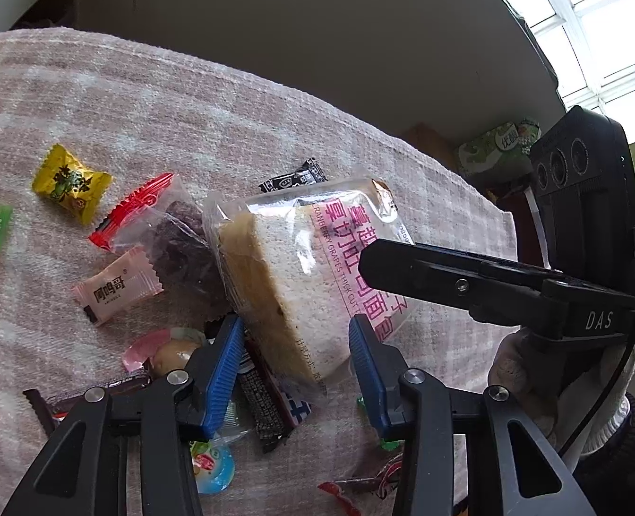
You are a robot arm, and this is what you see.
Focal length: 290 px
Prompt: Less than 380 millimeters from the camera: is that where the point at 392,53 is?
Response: no

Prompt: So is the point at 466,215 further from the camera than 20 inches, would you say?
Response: no

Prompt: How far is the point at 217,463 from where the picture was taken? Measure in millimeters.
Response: 111

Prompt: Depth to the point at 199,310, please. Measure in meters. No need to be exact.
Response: 0.14

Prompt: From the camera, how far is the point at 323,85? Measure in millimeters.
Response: 630

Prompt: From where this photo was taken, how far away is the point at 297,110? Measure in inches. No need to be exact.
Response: 8

